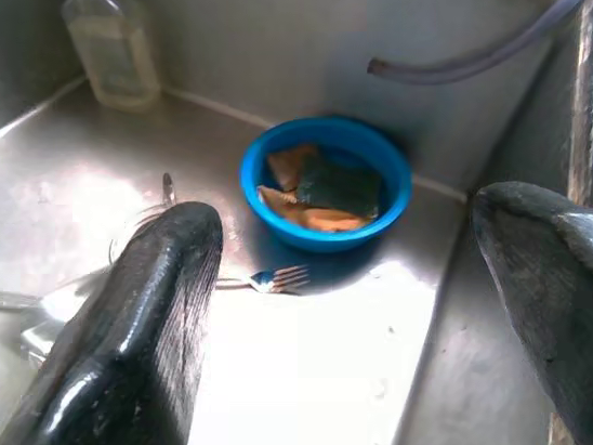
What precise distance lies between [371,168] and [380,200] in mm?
36

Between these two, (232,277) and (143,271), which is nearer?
(143,271)

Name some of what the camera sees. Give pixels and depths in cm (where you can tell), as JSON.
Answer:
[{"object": "clear bottle", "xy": [115, 38]}, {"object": "fork", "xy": [269, 278], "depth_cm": 38.2}, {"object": "blue bowl", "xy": [325, 183], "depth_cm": 42.1}]

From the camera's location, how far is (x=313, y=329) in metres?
0.354

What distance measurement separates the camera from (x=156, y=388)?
0.199 ft

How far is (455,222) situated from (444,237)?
0.023 m

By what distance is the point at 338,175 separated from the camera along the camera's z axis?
1.399ft

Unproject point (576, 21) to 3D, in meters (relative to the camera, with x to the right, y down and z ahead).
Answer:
(0.179, -0.129, 0.272)

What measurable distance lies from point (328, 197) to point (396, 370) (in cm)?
16.5

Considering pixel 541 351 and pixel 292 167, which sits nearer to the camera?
pixel 541 351

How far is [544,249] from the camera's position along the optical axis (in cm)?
7.5

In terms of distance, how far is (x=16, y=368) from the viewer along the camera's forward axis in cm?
32.2

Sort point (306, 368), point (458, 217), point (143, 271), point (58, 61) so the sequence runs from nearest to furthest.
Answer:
point (143, 271) < point (306, 368) < point (458, 217) < point (58, 61)

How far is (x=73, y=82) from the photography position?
0.526 metres

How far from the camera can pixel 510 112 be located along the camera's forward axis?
348 millimetres

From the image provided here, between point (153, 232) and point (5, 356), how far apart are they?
33.4 cm

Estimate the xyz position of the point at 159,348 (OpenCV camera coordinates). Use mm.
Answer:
(-19, 18, 60)

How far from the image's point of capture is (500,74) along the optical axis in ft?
1.099
